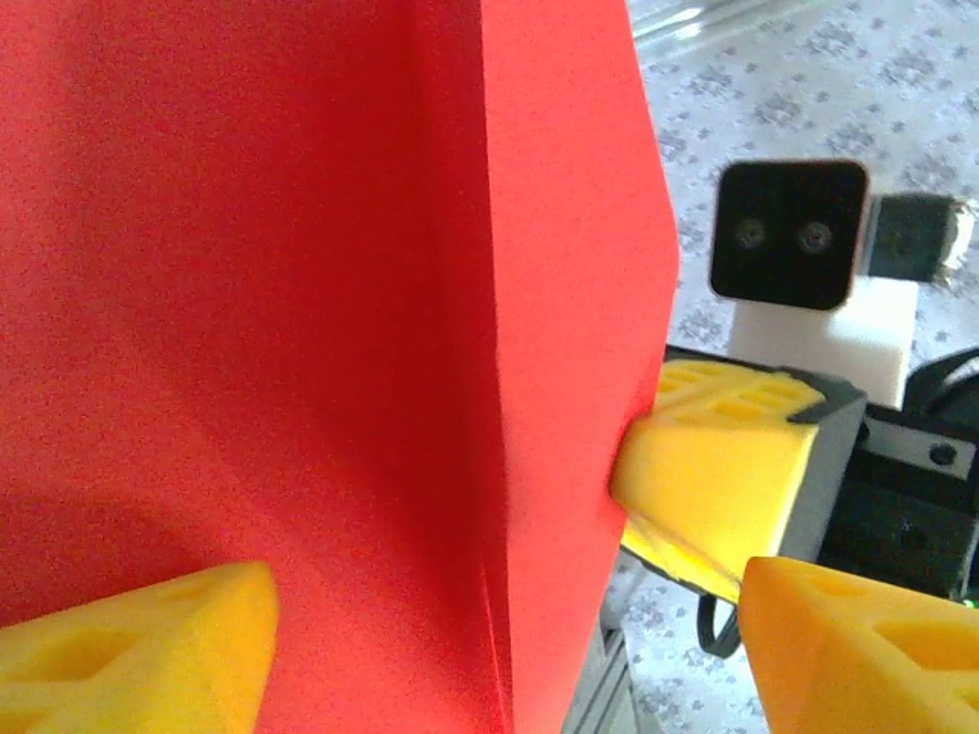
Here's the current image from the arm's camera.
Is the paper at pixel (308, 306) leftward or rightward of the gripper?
left
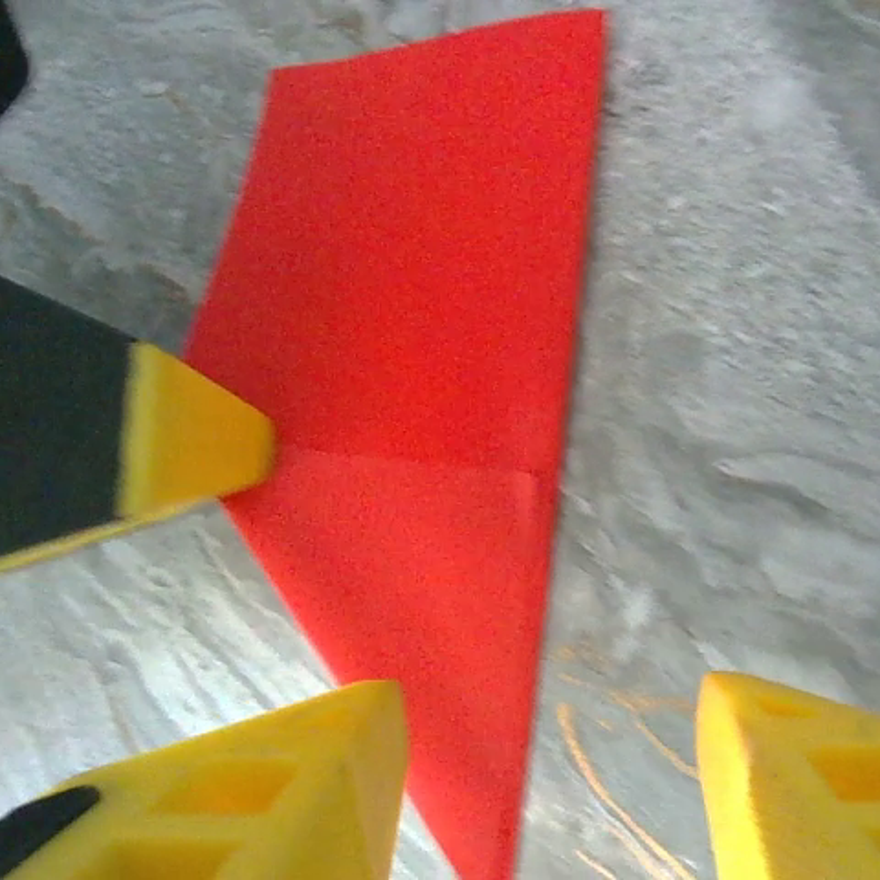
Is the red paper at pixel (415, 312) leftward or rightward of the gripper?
left
